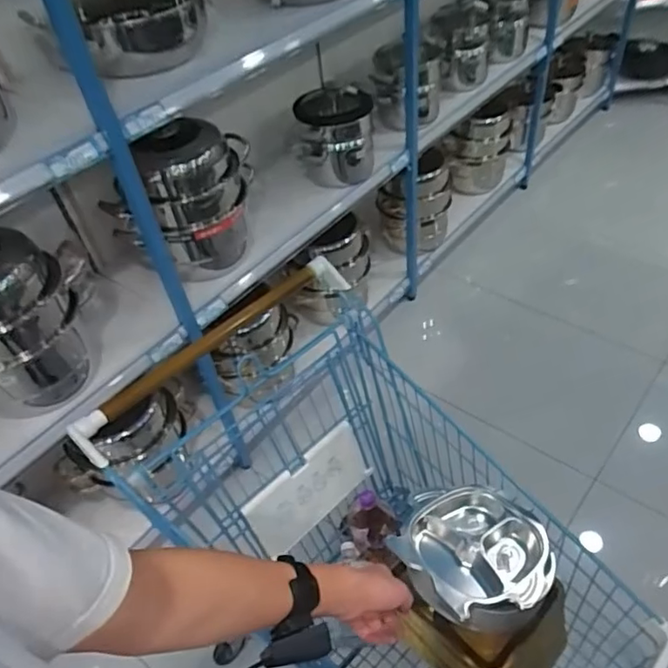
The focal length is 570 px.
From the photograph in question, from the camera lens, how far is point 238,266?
1522mm

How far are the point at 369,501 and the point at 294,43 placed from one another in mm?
995

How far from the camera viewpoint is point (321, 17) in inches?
53.18

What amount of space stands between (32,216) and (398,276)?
1226mm

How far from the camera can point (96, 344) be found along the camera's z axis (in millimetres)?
1373

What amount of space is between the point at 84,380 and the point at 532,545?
1.01 meters

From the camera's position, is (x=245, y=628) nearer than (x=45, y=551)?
No

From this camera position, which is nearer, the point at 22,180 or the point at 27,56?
the point at 22,180

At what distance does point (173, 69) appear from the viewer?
119.6 centimetres

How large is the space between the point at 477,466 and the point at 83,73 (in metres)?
0.96

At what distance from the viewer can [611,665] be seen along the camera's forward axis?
2.888 ft

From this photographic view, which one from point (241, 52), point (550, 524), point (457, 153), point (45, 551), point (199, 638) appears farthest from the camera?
point (457, 153)

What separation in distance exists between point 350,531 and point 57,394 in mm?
673

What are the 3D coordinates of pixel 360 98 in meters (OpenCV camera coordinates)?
(0.082, -0.642, 1.665)

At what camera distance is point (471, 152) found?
7.421 ft

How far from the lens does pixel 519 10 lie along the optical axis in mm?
2102

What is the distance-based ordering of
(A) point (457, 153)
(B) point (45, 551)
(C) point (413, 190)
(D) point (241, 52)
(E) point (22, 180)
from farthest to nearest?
1. (A) point (457, 153)
2. (C) point (413, 190)
3. (D) point (241, 52)
4. (E) point (22, 180)
5. (B) point (45, 551)

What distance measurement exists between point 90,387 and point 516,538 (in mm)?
982

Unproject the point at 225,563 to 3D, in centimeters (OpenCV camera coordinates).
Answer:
(-9.9, 21.5, 51.1)

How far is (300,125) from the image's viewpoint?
1569 mm

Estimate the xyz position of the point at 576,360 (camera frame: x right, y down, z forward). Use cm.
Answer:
(95.9, 11.5, 216.3)

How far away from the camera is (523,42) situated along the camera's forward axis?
2195mm

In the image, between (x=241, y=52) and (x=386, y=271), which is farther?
(x=386, y=271)
